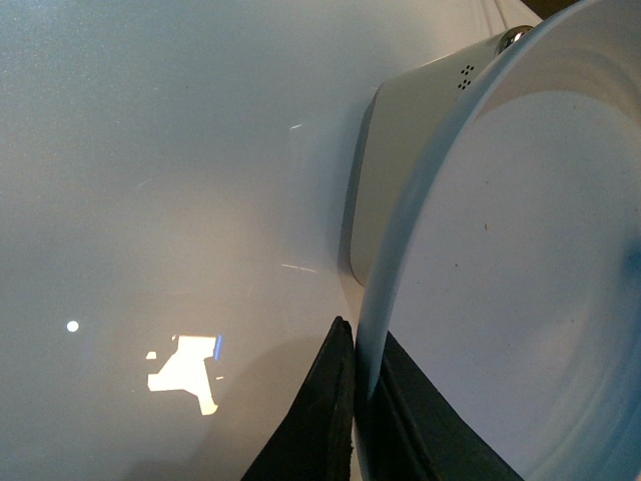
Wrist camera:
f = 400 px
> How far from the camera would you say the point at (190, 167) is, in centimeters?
It's about 36.5 centimeters away.
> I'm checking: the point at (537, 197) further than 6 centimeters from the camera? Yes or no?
yes
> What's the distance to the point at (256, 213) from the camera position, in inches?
15.8 inches or so.
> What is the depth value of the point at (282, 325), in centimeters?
Its depth is about 42.0 centimeters.
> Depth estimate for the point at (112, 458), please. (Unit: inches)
Looks like 13.3 inches.
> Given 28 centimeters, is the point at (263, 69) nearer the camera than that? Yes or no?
no
